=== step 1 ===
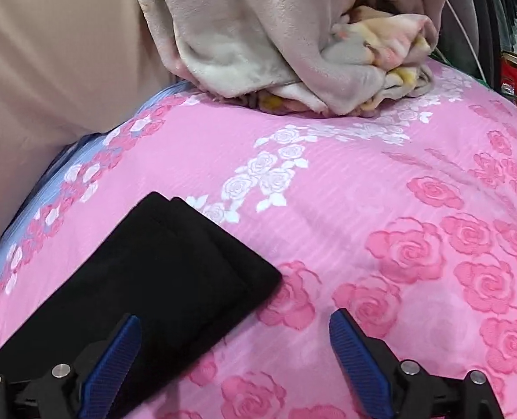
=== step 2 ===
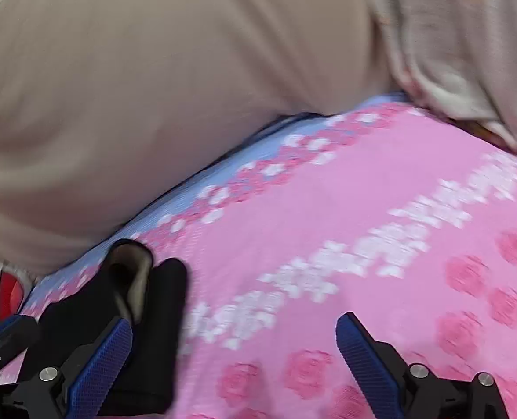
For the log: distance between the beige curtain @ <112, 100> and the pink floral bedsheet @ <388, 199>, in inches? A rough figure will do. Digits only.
18
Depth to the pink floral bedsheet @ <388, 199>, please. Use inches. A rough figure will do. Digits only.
10
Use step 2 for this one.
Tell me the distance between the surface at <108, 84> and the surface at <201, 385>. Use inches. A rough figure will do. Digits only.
18
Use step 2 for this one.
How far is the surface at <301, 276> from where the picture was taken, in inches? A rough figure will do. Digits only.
9
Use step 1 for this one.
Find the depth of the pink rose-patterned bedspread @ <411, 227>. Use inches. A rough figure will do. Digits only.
5
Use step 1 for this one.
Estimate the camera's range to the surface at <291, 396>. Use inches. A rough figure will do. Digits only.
4
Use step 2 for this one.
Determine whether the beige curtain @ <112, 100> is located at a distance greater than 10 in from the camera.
yes
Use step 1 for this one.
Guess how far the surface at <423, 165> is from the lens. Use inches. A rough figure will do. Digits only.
7
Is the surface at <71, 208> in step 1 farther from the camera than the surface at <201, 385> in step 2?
yes
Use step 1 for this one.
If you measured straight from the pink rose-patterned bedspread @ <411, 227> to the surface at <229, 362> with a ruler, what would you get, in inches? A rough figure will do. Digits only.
5
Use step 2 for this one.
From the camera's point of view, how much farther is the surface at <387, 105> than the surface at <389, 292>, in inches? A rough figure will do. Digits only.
10
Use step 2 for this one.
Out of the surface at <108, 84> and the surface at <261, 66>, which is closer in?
surface at <108, 84>
